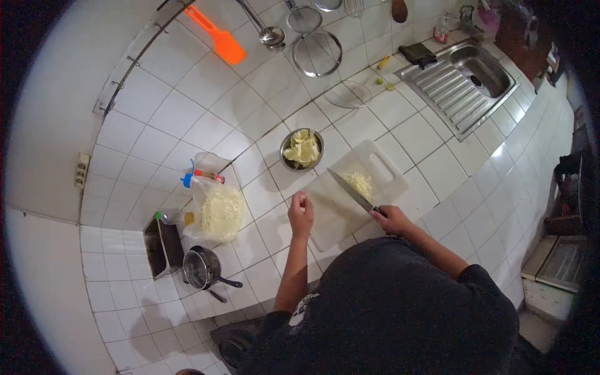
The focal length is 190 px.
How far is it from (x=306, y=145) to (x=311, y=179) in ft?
0.401

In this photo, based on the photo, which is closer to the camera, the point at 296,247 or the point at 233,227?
the point at 296,247

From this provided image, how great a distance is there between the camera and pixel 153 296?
778mm

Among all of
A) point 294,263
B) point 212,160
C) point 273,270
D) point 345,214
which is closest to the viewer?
point 294,263

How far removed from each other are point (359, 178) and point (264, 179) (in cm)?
38.0

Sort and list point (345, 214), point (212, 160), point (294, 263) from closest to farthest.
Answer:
point (294, 263), point (345, 214), point (212, 160)

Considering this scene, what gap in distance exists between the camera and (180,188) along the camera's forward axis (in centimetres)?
75.7

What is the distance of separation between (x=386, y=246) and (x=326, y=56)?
2.038 feet

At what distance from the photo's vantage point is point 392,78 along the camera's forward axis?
63.5cm

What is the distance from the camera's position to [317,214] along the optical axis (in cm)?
63.2

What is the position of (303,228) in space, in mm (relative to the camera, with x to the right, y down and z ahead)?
(10, 109, 564)

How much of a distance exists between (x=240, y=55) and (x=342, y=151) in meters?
0.470

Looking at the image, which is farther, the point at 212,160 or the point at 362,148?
the point at 212,160

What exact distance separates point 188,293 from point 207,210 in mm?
568

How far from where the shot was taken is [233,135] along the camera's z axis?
0.729 meters

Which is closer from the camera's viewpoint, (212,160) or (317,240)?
(317,240)

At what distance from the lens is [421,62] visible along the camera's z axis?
1.930ft

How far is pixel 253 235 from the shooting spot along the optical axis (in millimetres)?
746

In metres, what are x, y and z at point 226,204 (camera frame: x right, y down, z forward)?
(-0.287, 0.049, 0.714)

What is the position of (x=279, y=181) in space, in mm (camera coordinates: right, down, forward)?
(-79, -43, 743)

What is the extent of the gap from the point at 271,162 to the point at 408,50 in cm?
83.8

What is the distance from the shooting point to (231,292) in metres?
0.742

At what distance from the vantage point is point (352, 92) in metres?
0.683
